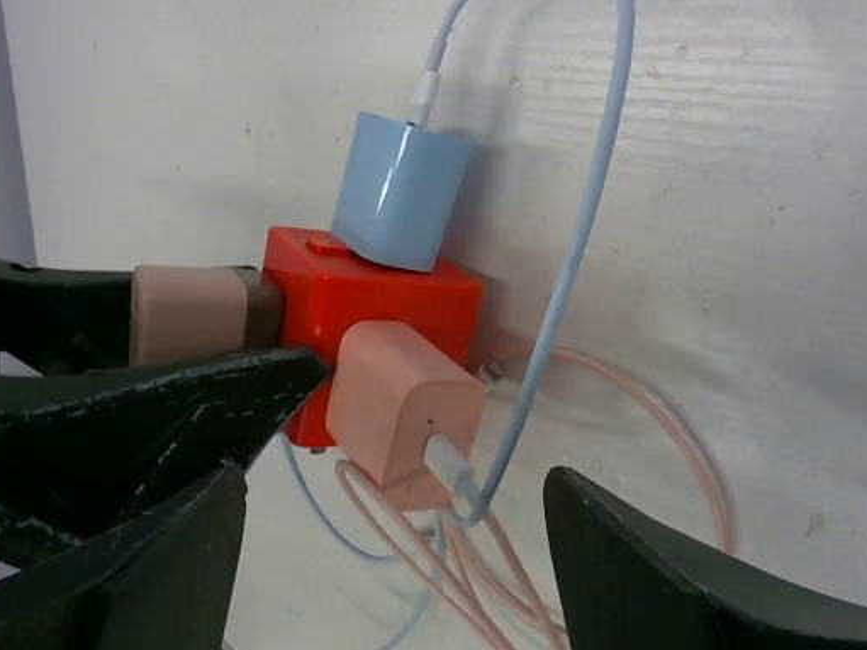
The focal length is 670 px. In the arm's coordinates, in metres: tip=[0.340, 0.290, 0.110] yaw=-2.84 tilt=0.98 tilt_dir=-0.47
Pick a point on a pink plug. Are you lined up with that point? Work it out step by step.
Pink plug: pixel (402, 411)
Spot straight below the gripper: (617, 406)
Gap right in the picture ≈ -0.018 m
Gap up in the picture ≈ 0.010 m
Picture right, in the arm's axes = (cos(yaw), sin(yaw)) = (cos(-2.84), sin(-2.84)) = (-0.955, -0.297)
Picture up, in the arm's axes = (-sin(yaw), cos(yaw)) = (0.297, -0.955)
Move = gap right * picture right + gap up * picture up = -0.018 * (-0.955, -0.297) + 0.010 * (0.297, -0.955) = (0.020, -0.004) m
New position = tip + move = (0.340, 0.290) + (0.020, -0.004) = (0.360, 0.286) m
Length of the move = sqrt(0.020^2 + (-0.004)^2) = 0.02040 m
Lined up (within 0.02 m)? 0.02040 >= 0.02, so no
